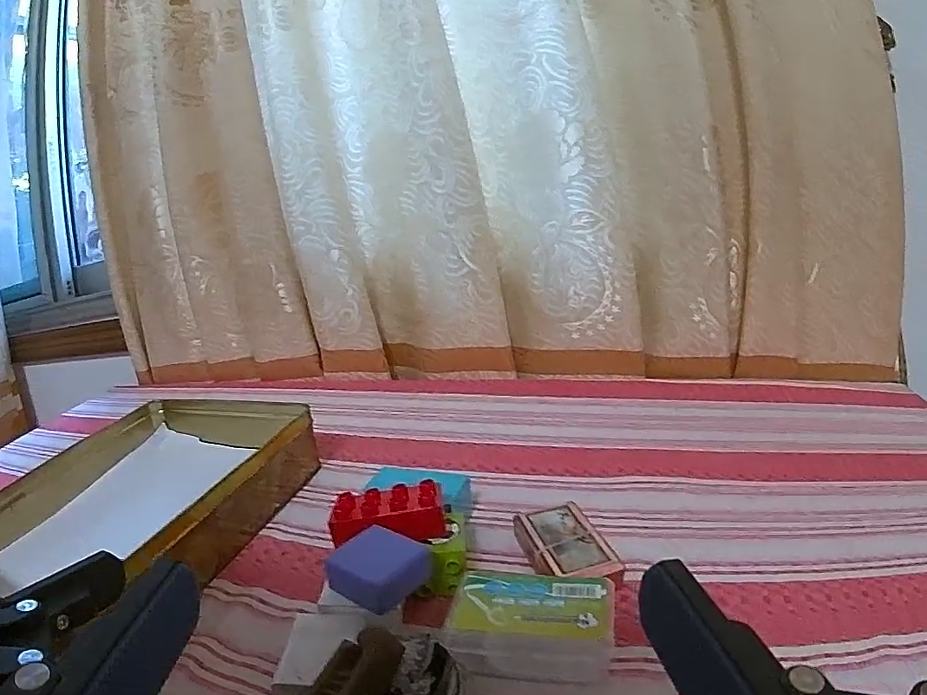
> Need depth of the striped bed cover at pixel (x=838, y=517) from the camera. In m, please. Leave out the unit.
0.279
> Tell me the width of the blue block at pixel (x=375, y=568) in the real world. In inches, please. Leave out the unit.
1.7
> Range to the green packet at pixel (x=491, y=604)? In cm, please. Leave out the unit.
23.4
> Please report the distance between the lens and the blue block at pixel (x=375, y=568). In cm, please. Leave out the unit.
23.9
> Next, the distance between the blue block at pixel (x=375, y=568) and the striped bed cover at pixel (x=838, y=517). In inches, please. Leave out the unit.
12.3
